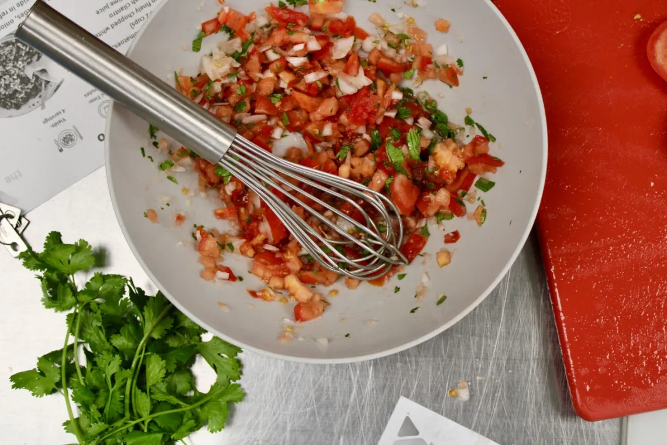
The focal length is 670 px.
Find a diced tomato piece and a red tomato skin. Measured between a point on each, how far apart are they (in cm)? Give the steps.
Diced tomato piece: at (286, 15), depth ≈ 39.4 cm
Red tomato skin: at (404, 194), depth ≈ 39.3 cm
Difference in the image plane ≈ 12.5 cm
Depth difference = 39.4 − 39.3 = 0.1 cm
Distance = √(difference in the image plane² + depth difference²) = √(12.5² + 0.1²) = 12.5 cm
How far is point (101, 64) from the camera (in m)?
0.327
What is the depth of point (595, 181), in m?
0.428
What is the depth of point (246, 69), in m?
0.403
